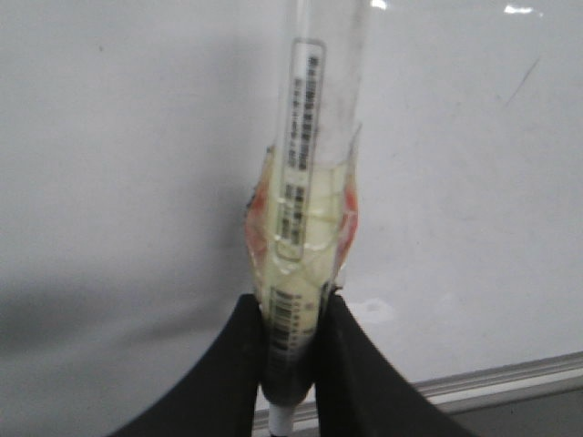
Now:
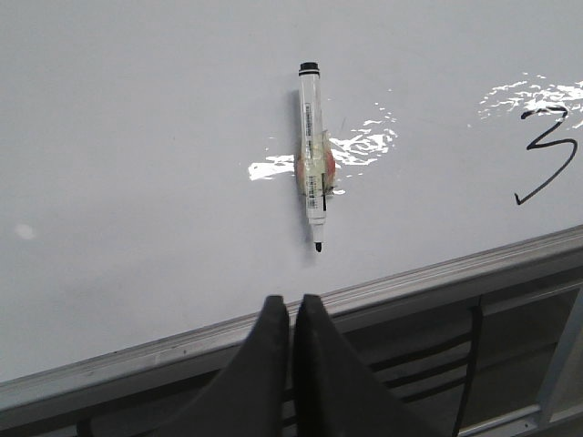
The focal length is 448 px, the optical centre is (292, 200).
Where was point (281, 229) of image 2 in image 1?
hidden
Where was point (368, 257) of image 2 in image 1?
[472, 338]
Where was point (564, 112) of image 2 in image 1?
out of view
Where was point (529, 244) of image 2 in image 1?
out of view
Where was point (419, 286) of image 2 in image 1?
[537, 386]
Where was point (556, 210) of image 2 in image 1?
out of view
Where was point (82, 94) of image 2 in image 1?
out of view
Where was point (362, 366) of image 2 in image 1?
on the gripper
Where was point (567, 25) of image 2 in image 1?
out of view
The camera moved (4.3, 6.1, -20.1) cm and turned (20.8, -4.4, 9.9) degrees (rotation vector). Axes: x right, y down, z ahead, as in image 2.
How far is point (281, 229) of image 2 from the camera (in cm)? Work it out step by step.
Match in image 1: hidden, so can't triangulate
Depth ≈ 34.3 cm
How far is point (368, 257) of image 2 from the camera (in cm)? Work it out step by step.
Match in image 1: (472, 338)
Lens distortion: small
Corrected for the turn = (472, 338) rotated by (-20.8, 4.4, -9.9) degrees = (597, 510)
Parallax in y = 510 - 257 = 253 px
Pixels from centre = 510 - 200 = 310 px
Depth = (focal length * move down - pixels from centre * move ahead) / parallax = (448 * 6.1 - 310 * (-20.1)) / 253 = (2732.8 - (-6231)) / 253 = 8963.8 / 253 = 35.4 cm
